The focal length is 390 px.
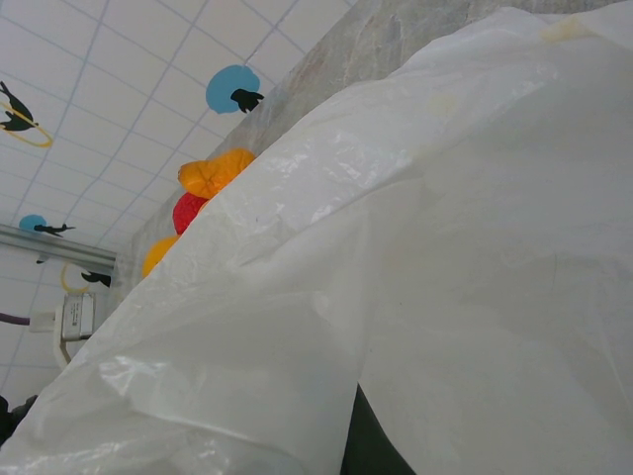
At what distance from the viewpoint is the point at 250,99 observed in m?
0.535

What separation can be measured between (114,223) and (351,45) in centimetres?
61.9

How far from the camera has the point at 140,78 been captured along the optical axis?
49.5 cm

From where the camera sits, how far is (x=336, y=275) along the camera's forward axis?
0.774 feet

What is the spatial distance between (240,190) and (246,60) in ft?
1.062

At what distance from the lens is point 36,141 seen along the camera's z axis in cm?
57.7

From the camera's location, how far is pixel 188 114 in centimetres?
55.2

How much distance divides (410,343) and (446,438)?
2.14 inches

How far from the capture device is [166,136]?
0.586 meters

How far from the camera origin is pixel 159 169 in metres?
0.649

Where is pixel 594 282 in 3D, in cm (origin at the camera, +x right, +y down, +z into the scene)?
(13.0, 2.1, 18.1)

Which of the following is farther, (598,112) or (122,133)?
(122,133)

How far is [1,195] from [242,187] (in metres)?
0.689

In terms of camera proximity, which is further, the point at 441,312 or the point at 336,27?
the point at 336,27

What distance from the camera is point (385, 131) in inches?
8.72

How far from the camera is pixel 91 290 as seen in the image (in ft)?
2.769

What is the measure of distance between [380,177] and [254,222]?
0.258 ft

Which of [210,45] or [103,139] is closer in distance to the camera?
[210,45]

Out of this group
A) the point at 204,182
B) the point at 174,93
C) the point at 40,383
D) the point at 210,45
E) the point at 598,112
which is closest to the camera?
the point at 598,112

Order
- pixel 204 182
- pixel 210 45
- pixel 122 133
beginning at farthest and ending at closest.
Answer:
pixel 122 133 → pixel 210 45 → pixel 204 182

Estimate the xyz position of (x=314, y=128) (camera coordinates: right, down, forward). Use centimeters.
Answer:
(-0.4, -6.3, 22.2)

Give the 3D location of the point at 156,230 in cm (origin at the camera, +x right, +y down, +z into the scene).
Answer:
(-28.7, -1.4, 67.9)

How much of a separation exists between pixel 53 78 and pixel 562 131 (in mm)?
566
